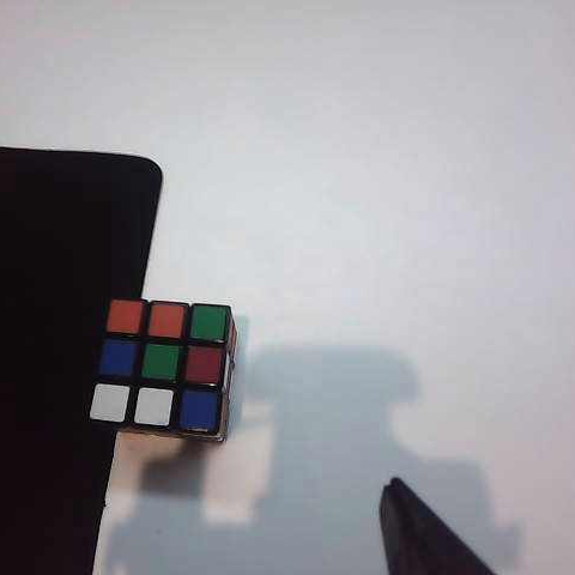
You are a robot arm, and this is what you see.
[request] Could you work out how far sideways the hand must move to line up with the cube at x=167, y=358 in centimetres? Reply in plain English.
[reply] Approximately 2.2cm to the left.
[request] How far does the TCP still need to travel forward to reach the level of the cube at x=167, y=358 in centimetres? Reply in plain English.
[reply] It's 12.3cm.
